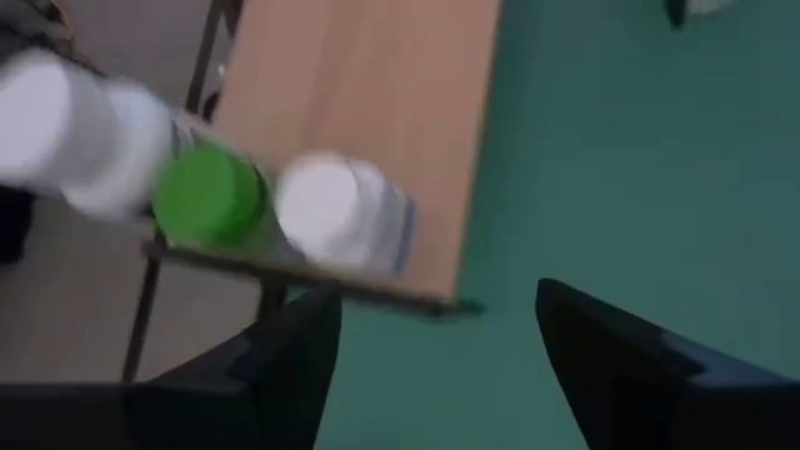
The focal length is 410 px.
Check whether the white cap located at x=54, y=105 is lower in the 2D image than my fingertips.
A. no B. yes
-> A.
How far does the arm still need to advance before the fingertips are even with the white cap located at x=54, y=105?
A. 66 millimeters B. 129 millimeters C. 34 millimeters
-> A.
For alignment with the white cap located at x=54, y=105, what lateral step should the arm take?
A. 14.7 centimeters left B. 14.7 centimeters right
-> A.
